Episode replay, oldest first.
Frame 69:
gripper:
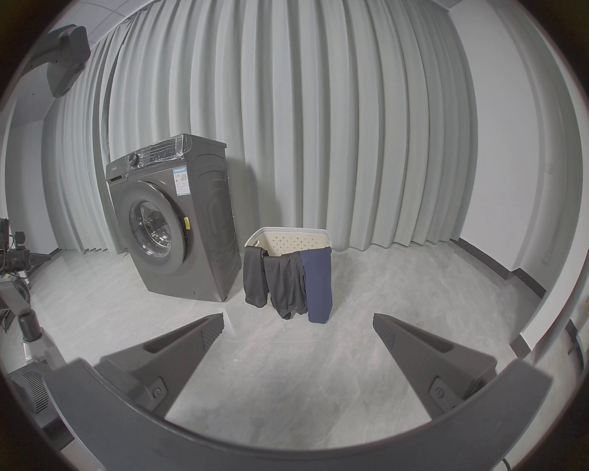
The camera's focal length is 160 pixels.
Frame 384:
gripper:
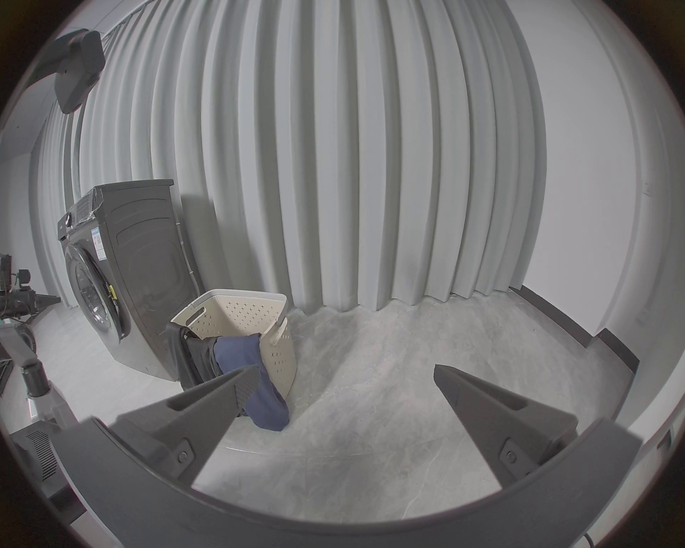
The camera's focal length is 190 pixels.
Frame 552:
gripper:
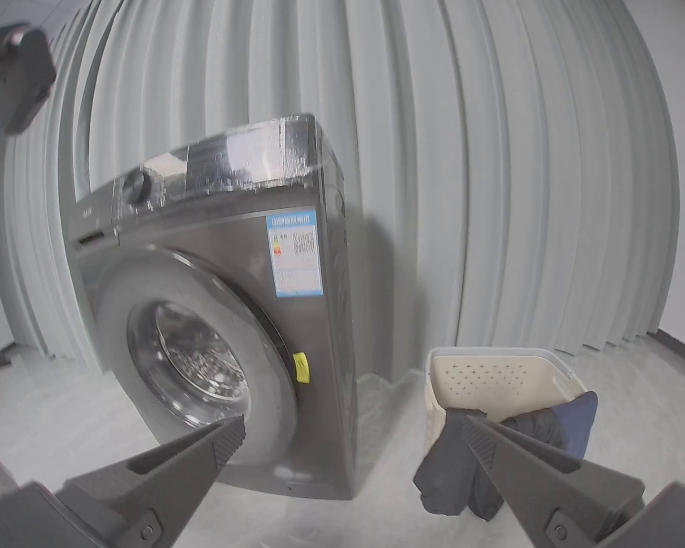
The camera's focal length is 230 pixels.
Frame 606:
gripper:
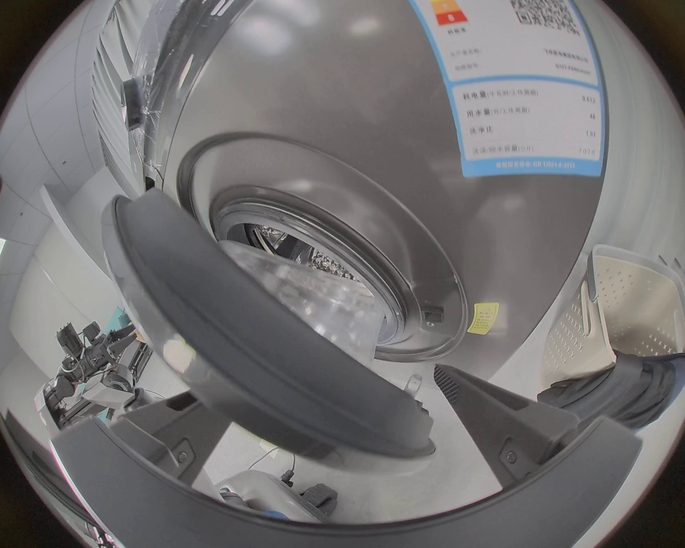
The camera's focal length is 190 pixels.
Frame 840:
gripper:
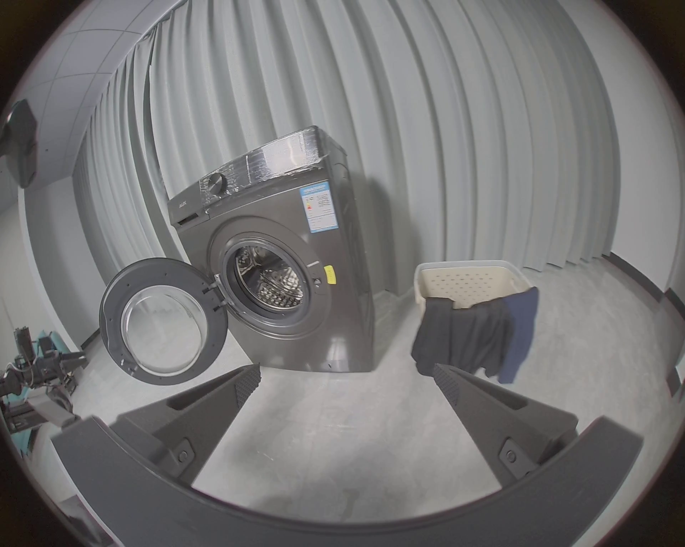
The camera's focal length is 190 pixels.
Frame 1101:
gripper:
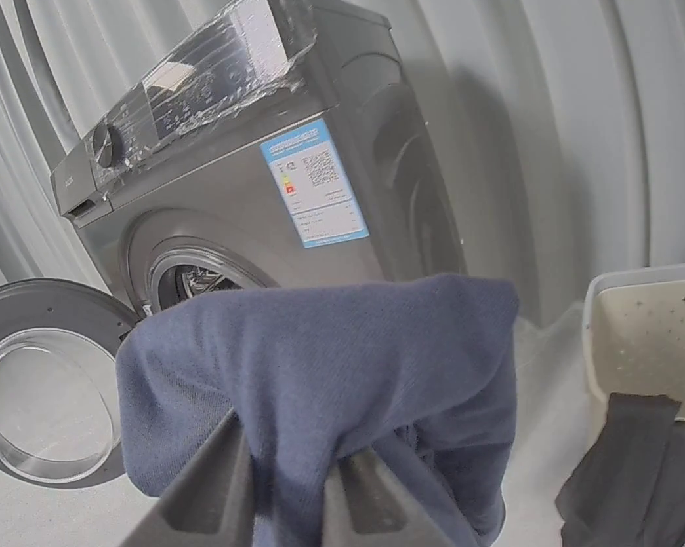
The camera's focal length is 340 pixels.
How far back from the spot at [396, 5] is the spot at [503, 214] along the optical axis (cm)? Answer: 20.4
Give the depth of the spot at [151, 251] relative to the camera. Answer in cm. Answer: 46.8
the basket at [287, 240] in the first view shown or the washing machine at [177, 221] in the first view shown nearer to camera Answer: washing machine
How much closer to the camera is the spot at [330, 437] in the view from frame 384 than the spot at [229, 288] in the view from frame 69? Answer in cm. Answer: 41.1
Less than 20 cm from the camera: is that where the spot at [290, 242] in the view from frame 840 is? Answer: No
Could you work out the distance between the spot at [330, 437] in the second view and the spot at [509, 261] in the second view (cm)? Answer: 151.7
